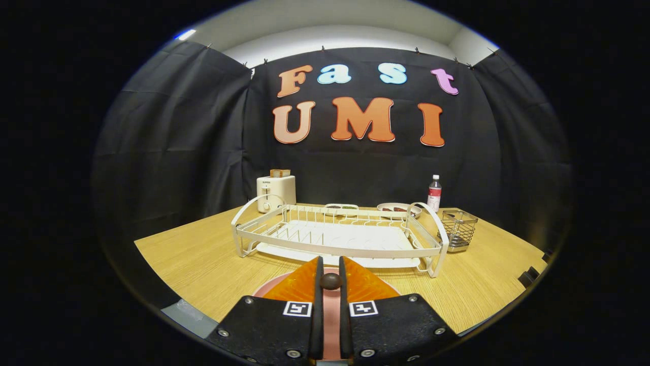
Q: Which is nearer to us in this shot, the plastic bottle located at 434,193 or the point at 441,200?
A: The plastic bottle located at 434,193 is nearer the lens.
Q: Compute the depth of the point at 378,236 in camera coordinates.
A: 41.4 cm or so.
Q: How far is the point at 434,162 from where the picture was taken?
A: Roughly 75.6 cm.
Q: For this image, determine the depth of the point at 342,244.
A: Depth: 36.7 cm.
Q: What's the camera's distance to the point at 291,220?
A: That's 51.9 cm.
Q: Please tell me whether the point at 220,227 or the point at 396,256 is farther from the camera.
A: The point at 220,227 lies farther out.
